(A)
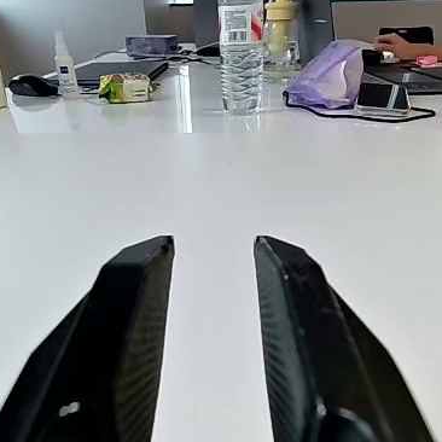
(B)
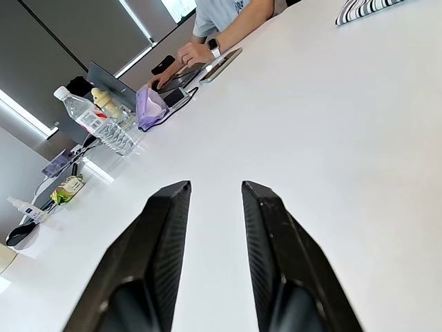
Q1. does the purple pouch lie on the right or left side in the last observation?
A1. left

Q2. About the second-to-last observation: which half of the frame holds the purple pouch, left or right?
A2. right

